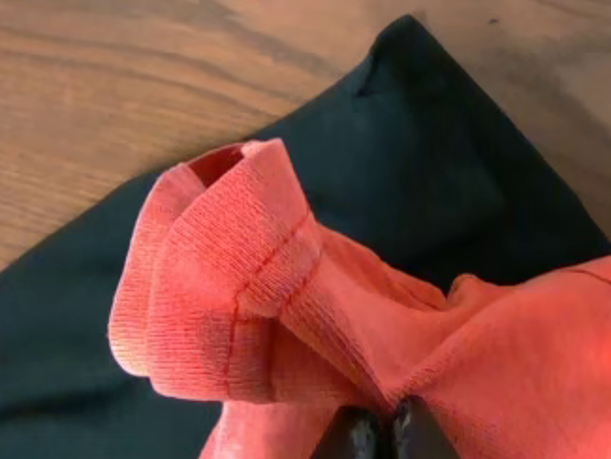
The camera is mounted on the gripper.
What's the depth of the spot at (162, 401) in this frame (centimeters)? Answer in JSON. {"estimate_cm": 30.3}
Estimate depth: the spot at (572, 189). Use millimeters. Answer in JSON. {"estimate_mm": 286}
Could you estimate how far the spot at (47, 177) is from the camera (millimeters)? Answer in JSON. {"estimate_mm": 354}
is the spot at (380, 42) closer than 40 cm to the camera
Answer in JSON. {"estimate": true}
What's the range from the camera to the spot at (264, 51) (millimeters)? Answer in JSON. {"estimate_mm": 338}
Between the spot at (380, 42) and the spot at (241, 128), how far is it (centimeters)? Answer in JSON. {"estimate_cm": 8.7}
